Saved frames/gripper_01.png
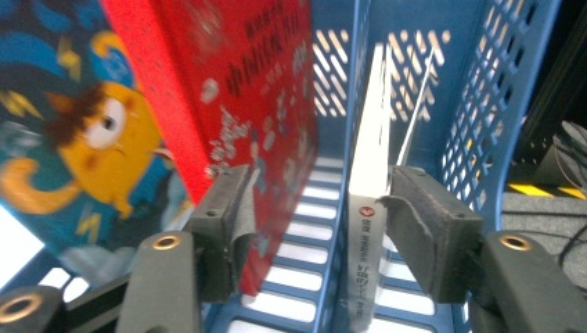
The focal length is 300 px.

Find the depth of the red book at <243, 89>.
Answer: 0.163 m.
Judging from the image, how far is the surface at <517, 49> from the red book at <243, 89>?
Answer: 0.147 m.
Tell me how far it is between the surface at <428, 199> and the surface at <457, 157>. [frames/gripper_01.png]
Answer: 0.194 m.
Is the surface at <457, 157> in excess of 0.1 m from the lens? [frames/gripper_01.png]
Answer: Yes.
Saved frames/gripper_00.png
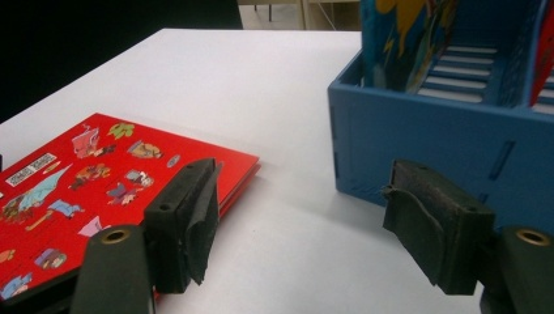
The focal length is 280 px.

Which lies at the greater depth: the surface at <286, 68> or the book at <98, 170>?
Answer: The surface at <286, 68>.
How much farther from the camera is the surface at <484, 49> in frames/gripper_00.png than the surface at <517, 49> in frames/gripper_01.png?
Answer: 0.155 m.
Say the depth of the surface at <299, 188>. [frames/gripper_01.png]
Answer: 0.294 m.
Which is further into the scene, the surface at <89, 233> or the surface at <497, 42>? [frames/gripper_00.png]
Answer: The surface at <497, 42>.
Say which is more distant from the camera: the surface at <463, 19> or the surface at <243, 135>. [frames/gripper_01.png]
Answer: The surface at <463, 19>.
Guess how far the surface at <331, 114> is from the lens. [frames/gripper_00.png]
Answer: 0.164 m.
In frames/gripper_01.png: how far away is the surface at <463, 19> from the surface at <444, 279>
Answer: 0.234 m.
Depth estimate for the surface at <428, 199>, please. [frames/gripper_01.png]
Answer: 0.078 m.
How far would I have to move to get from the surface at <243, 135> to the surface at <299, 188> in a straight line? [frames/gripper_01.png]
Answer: 0.134 m.
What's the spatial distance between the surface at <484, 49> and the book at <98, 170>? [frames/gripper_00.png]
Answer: 0.414 m.
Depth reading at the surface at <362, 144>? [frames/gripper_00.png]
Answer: 0.167 m.
